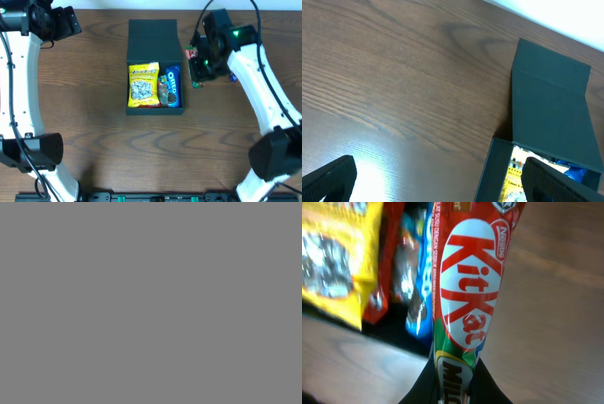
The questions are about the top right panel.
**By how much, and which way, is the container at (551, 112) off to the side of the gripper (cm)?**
right 24 cm

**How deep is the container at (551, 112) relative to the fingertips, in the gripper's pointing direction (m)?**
0.27 m

